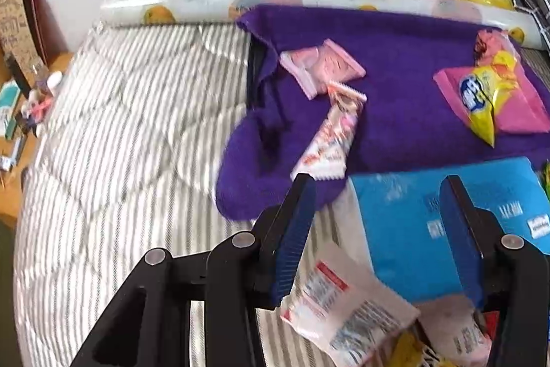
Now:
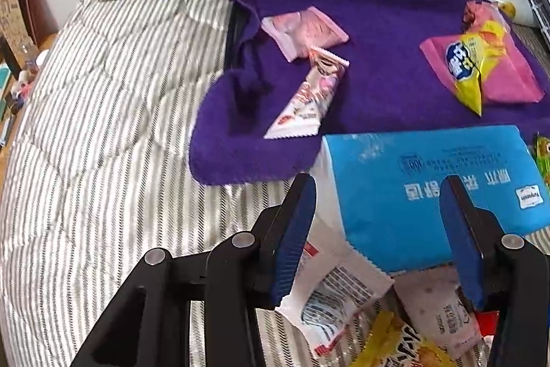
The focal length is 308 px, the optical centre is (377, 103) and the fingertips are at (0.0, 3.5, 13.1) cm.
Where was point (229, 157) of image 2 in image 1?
[255, 197]
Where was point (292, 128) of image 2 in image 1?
[318, 169]
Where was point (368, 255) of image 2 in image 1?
[395, 288]
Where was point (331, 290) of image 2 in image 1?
[361, 321]
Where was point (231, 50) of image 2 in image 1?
[251, 87]
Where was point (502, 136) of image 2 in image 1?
[514, 169]
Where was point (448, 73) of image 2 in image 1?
[462, 105]
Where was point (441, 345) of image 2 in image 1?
[458, 364]
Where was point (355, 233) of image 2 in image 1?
[383, 269]
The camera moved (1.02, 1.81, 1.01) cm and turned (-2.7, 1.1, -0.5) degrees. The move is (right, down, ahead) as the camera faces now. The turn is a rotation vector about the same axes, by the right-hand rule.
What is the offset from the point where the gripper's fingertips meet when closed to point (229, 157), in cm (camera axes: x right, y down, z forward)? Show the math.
Same point in image 1: (255, 197)
Lens distortion: too large to triangulate
Depth by eye ≈ 17.6 cm
Right of the camera ≈ -9.3 cm
Down from the camera ≈ 3.4 cm
From the fingertips = (right, down, depth) − fingertips = (-9.3, 3.4, 17.6) − (0.0, 3.5, 13.1) = (-9.3, -0.1, 4.5) cm
Is that point where the fingertips would close? no
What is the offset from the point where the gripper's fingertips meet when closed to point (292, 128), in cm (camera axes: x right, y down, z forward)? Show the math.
Same point in image 1: (318, 169)
Lens distortion: small
Without the rotation = (318, 169) rotated by (2.7, -1.1, 0.5) degrees = (312, 154)
Shift in y = 154 − 128 = 26 px
Pixels from centre = 154 − 103 = 51 px
Depth = (focal length × move down − pixels from centre × move ahead) / shift = (308 × 1.81 − 51 × 1.01) / 26 = (557.48 − 51.51) / 26 = 505.97 / 26 = 19.5 cm
Right of the camera ≈ -5.6 cm
Down from the camera ≈ 1.6 cm
From the fingertips = (right, down, depth) − fingertips = (-5.6, 1.6, 19.5) − (0.0, 3.5, 13.1) = (-5.6, -1.9, 6.4) cm
Is that point where the fingertips would close? no
